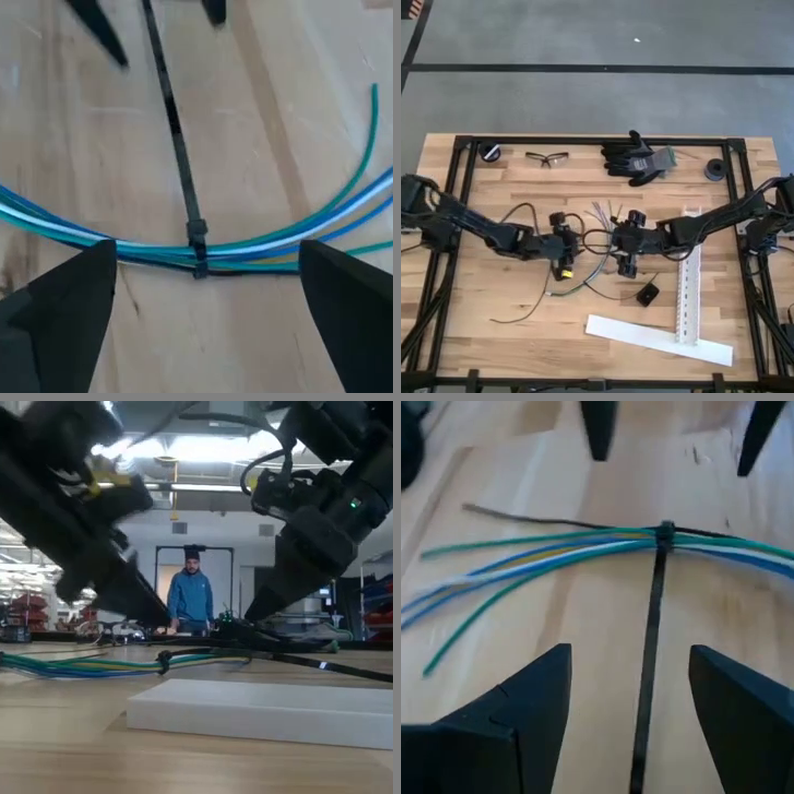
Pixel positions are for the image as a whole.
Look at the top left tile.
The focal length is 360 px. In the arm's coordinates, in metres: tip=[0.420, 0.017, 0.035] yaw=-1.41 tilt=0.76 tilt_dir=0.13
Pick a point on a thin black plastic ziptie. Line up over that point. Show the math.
Thin black plastic ziptie: pixel (179, 144)
Spot straight below the gripper: (199, 284)
Error right in the picture ≈ -0.009 m
Error up in the picture ≈ 0.066 m
Picture right, in the arm's axes = (cos(yaw), sin(yaw)) = (cos(-1.41), sin(-1.41)) = (0.160, -0.987)
Picture up, in the arm's axes = (-sin(yaw), cos(yaw)) = (0.987, 0.160)
Move = error right × picture right + error up × picture up = -0.009 × (0.160, -0.987) + 0.066 × (0.987, 0.160) = (0.064, 0.019) m
Target = tip + move = (0.420, 0.017) + (0.064, 0.019) = (0.484, 0.036) m
Length of the move = √(0.064² + 0.019²) = 0.067 m
Lined up before moving (within 0.02 m)? 0.067 ≥ 0.02, so no
